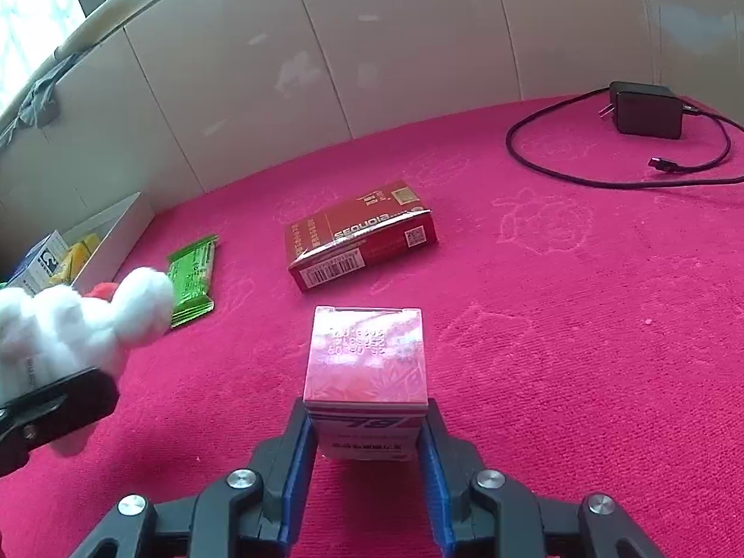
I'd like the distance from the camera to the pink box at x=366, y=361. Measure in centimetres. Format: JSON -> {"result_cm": 10.4}
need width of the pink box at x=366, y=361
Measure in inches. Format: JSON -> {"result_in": 1.3}
